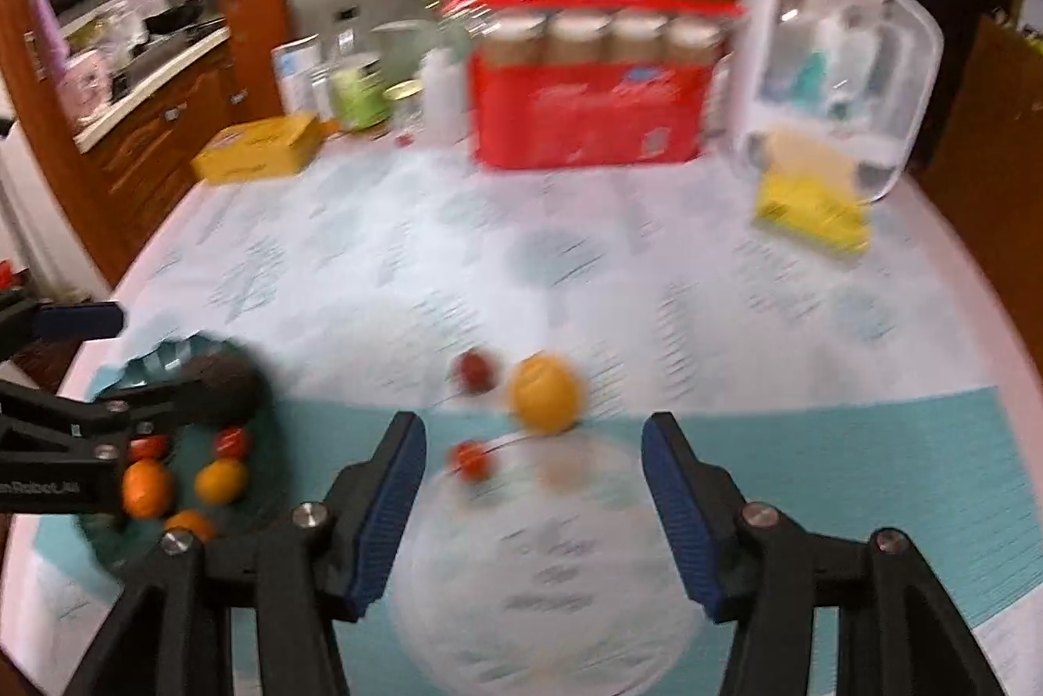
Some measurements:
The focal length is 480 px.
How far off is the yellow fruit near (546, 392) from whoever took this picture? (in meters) 0.308
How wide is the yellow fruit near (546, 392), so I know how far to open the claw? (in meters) 0.048
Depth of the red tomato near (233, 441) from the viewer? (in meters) 0.297
